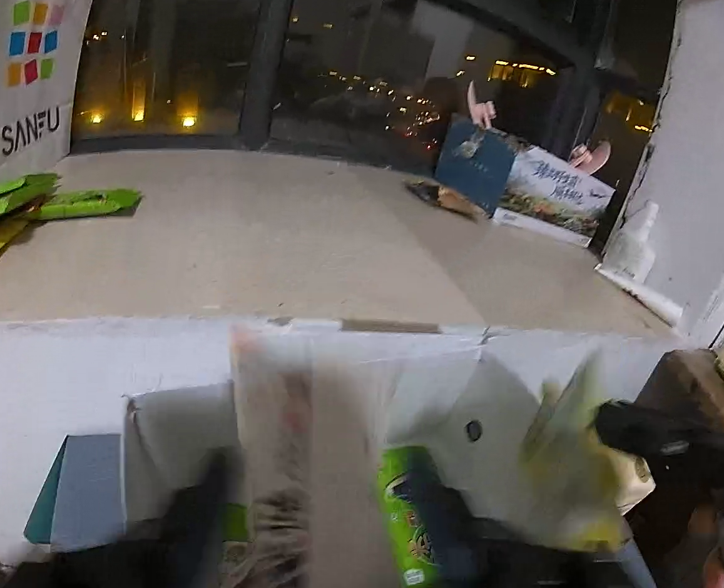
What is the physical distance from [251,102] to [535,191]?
54.7 cm

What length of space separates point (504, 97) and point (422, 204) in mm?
446

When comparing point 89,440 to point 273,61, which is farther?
point 273,61

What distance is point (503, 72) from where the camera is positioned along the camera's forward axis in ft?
2.470

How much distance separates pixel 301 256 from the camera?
36.2 centimetres

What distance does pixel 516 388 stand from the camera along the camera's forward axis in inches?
11.60

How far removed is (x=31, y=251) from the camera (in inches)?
10.58

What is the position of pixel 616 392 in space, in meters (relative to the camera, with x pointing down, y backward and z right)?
(0.141, -0.524, 0.427)

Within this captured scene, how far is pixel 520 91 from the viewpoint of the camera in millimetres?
789

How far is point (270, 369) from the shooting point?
26.3 centimetres

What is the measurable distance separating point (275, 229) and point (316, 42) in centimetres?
48.6

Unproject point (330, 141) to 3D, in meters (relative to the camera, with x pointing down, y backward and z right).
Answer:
(-0.321, -0.759, -0.058)

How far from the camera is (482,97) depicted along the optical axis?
777 millimetres

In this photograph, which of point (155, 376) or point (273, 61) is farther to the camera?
point (273, 61)

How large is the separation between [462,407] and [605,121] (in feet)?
2.876

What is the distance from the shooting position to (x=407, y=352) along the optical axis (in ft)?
0.989

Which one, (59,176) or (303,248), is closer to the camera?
(303,248)
